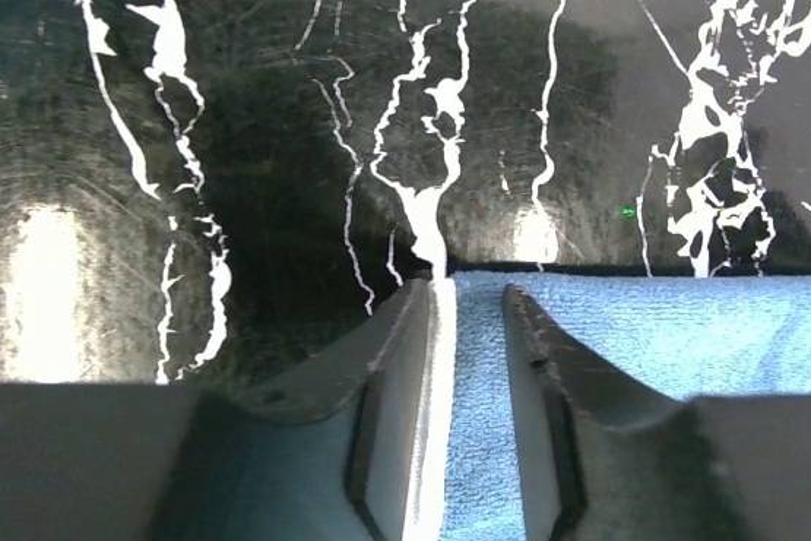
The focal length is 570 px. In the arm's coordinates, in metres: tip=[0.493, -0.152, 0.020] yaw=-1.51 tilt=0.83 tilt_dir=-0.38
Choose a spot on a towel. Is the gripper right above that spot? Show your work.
Towel: at (775, 332)
Going straight down, the gripper lands at: (456, 298)
Gap right in the picture ≈ 0.122 m
Gap up in the picture ≈ -0.024 m
Picture right, in the arm's axes = (cos(yaw), sin(yaw)) = (cos(-1.51), sin(-1.51)) = (0.061, -0.998)
Picture up, in the arm's axes = (-sin(yaw), cos(yaw)) = (0.998, 0.061)
Move = gap right · picture right + gap up · picture up = 0.122 · (0.061, -0.998) + (-0.024) · (0.998, 0.061) = (-0.017, -0.123) m
Goal = tip + move = (0.493, -0.152) + (-0.017, -0.123) = (0.476, -0.275) m
Length of the move = √((-0.017)² + (-0.123)²) = 0.124 m
Lined up (within 0.02 m)? 0.124 ≥ 0.02, so no
